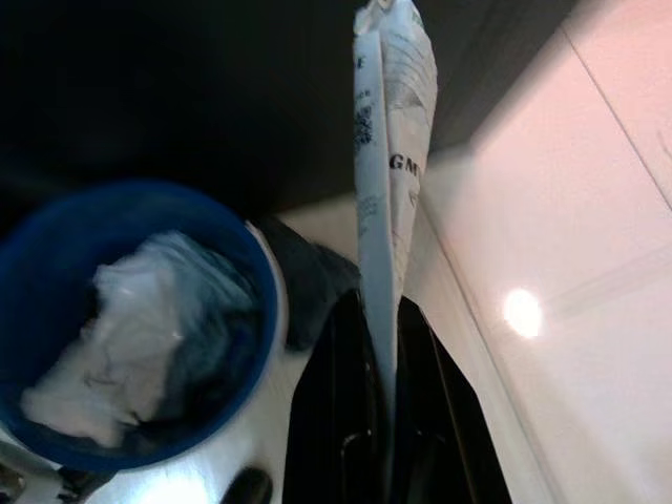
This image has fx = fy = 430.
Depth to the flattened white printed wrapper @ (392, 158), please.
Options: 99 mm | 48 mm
99 mm

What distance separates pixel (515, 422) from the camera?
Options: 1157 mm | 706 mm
706 mm

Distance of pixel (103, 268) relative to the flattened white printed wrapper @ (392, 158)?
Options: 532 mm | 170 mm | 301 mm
532 mm

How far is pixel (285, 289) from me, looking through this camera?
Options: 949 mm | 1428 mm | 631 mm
631 mm

